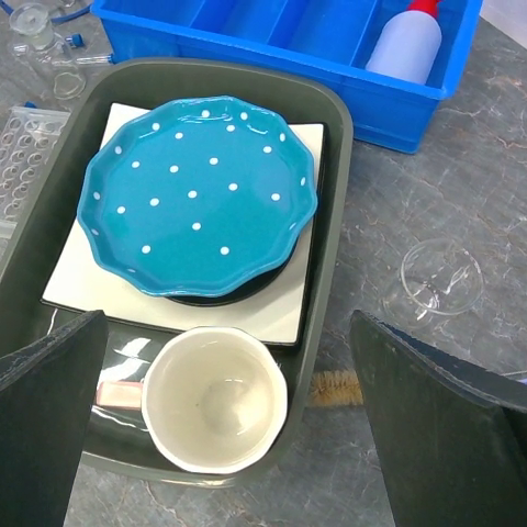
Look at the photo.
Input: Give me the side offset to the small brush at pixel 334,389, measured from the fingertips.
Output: 80mm to the right
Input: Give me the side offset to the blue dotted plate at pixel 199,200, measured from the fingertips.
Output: 25mm to the left
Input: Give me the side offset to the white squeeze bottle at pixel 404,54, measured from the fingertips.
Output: 166mm to the right
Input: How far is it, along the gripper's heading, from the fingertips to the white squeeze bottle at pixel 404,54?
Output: 329mm
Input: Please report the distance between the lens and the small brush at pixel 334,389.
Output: 329mm
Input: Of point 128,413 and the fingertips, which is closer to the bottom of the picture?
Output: point 128,413
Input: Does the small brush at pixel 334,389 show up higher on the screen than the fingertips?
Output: no
